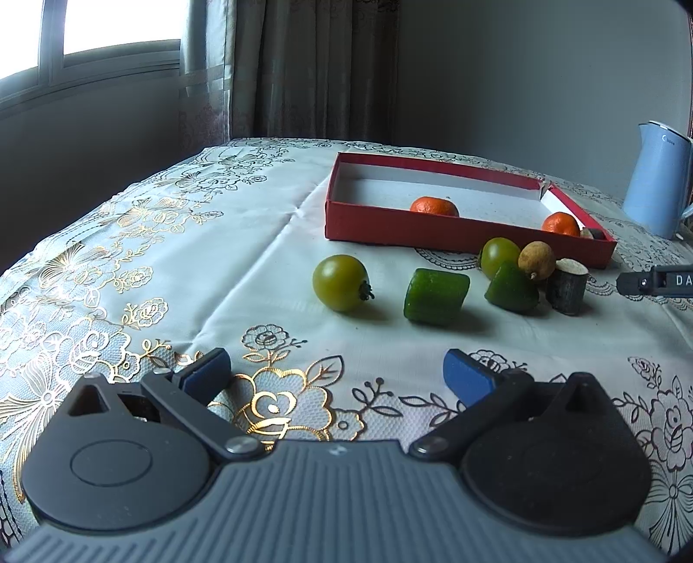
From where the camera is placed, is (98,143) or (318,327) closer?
(318,327)

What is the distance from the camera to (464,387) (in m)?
0.113

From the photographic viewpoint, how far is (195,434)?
64mm

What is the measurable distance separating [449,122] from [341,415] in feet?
4.312

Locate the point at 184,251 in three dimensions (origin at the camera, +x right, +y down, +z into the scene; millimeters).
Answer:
(-127, -18, 246)

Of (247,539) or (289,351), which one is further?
(289,351)

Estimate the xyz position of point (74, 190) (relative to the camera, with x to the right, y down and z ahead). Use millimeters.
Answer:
(-633, -201, 566)

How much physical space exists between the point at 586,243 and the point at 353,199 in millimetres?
255

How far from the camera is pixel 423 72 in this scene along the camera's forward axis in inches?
44.02

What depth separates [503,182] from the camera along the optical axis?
404 mm

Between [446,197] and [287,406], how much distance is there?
1.063ft

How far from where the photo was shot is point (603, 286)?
9.26 inches

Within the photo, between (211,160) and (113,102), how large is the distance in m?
0.398

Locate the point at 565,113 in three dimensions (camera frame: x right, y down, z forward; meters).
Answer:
(0.836, -0.589, 0.854)

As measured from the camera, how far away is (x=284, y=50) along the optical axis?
66.7 centimetres

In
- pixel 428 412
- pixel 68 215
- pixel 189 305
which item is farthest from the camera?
pixel 68 215

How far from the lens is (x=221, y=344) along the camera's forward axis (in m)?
0.163

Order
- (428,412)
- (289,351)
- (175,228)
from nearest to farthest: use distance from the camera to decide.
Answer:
(428,412)
(289,351)
(175,228)

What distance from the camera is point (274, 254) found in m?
0.250

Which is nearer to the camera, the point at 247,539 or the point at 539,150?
the point at 247,539

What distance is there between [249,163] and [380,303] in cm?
38.9

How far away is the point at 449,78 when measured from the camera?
3.519 feet

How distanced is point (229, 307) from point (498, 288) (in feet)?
0.575
